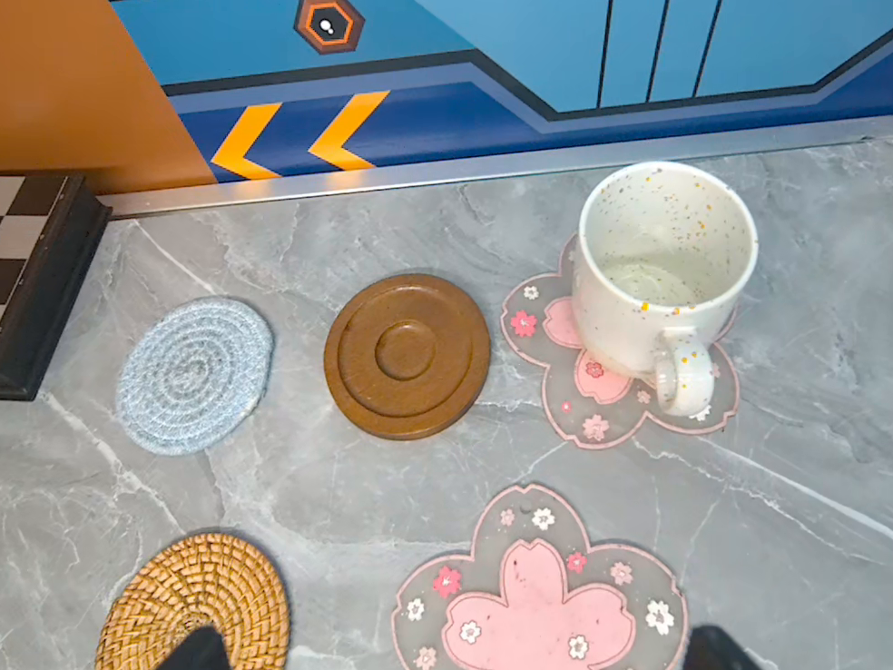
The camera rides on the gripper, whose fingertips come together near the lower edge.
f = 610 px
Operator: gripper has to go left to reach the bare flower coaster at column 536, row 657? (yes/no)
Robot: no
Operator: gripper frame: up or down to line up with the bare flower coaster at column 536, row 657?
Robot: Down.
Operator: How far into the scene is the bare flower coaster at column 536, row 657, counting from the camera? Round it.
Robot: About 13 in.
